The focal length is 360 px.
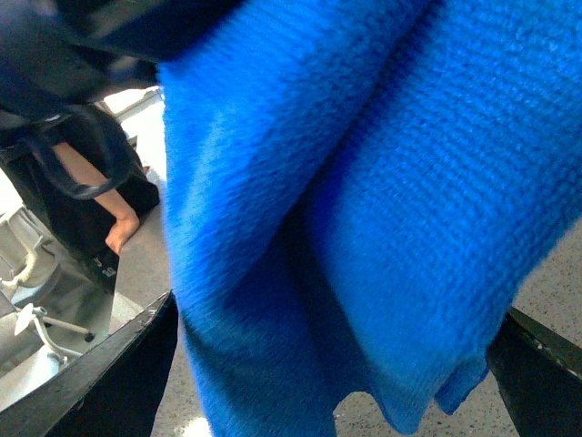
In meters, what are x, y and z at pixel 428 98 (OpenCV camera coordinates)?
(0.023, -0.020, 0.059)

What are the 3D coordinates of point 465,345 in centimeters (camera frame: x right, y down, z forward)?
(3.1, 2.2, 6.5)

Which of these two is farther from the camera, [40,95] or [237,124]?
[40,95]

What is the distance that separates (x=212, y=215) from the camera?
68 millimetres

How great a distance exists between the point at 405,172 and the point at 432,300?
0.023 m

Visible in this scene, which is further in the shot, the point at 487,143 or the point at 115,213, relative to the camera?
the point at 115,213

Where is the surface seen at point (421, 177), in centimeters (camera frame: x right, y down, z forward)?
(2.2, -0.8, 6.1)

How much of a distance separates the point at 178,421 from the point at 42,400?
1.436 ft

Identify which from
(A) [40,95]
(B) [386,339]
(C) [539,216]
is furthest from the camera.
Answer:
(A) [40,95]

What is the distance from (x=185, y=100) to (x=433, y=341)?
6.8cm

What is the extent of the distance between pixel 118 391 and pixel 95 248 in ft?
3.458

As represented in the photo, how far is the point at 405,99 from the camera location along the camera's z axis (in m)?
0.061

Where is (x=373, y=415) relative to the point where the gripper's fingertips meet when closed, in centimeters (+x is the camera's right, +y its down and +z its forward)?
(6.6, 15.2, 22.5)

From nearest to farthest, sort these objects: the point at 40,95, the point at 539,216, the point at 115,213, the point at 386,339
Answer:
the point at 539,216 → the point at 386,339 → the point at 40,95 → the point at 115,213

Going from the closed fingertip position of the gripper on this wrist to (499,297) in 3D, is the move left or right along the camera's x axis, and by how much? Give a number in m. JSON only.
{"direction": "right", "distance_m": 0.027}

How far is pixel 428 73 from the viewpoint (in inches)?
2.32

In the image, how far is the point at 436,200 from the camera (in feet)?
0.197

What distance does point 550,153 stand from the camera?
0.054 m

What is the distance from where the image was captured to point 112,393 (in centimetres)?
6.9

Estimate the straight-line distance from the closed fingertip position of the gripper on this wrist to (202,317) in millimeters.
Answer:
34

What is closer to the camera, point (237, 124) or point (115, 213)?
point (237, 124)

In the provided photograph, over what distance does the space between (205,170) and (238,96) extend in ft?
0.048

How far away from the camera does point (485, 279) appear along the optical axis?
0.059 m

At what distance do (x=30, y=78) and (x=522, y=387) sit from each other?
0.165 meters

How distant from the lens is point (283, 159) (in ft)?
0.202

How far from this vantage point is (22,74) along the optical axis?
0.115m

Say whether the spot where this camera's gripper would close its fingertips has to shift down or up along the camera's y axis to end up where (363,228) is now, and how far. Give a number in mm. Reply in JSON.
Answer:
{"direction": "up", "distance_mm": 21}
